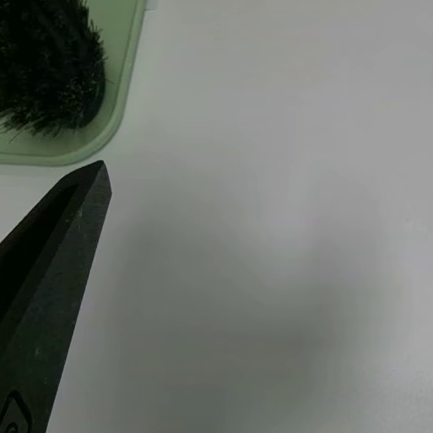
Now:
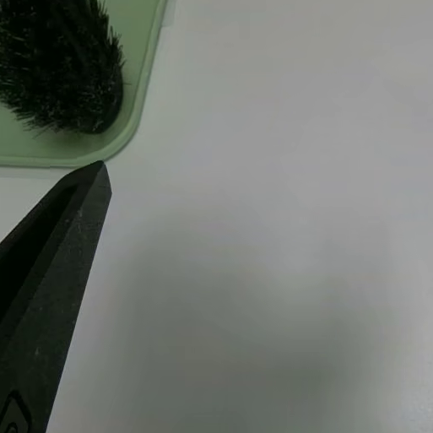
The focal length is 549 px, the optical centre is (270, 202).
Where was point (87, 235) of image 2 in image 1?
on the gripper
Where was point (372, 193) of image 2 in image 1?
[366, 193]
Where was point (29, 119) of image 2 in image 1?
[5, 120]
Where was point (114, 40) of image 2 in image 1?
[94, 34]
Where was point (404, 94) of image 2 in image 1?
[400, 88]
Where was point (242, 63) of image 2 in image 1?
[231, 53]
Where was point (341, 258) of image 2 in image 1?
[334, 261]
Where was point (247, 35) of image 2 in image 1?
[236, 22]
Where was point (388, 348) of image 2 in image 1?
[383, 354]
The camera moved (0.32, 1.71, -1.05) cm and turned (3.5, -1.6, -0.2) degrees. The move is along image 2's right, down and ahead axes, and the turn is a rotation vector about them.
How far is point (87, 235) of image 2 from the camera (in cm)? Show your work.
Match in image 1: it moves with the camera, so can't triangulate
Estimated depth ≈ 10.2 cm
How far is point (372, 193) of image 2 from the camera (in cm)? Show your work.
Match in image 1: (366, 193)
Lens distortion: small
Corrected for the turn = (366, 193) rotated by (-3.5, 1.6, 0.2) degrees = (382, 227)
Parallax in y = 227 - 193 = 34 px
Pixels from centre = 227 - 202 = 25 px
Depth = (focal length * move down - pixels from centre * move ahead) / parallax = (549 * 1.71 - 25 * (-1.05)) / 34 = (938.79 - (-26.25)) / 34 = 965.04 / 34 = 28.4 cm
